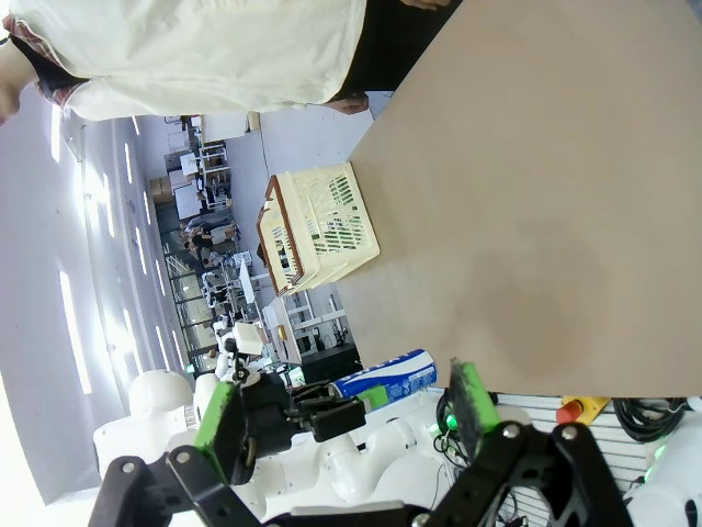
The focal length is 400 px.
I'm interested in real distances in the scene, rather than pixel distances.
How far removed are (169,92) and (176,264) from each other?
16.904ft

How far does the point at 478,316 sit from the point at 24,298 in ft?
9.437

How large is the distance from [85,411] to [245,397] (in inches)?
125.83

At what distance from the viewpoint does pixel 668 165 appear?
0.307 m

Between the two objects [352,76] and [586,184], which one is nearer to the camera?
[586,184]

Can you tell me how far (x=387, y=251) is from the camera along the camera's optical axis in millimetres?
928

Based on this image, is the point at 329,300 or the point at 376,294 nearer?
the point at 376,294

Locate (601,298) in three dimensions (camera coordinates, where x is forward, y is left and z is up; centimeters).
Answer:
(43.4, -31.5, -3.4)

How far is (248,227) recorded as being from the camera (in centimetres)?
564.1

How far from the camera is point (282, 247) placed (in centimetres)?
122.6

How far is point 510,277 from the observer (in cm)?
58.0

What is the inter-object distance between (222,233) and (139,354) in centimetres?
206.3

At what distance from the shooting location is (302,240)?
890 mm

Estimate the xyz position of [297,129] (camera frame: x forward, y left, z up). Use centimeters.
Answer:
(368.0, 52.4, 137.9)

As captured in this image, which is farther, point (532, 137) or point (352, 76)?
point (352, 76)

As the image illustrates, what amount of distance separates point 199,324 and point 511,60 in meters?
5.555

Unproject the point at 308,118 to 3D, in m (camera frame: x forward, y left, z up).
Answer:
(3.351, 0.382, 1.360)

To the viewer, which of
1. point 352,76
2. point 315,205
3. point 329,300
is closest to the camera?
point 352,76

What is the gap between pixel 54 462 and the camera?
1844 millimetres

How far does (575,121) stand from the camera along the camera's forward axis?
1.318 ft

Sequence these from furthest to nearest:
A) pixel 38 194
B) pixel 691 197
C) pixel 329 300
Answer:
pixel 329 300
pixel 38 194
pixel 691 197

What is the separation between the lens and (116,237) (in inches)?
181.91

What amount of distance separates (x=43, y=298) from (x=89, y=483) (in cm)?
145.4
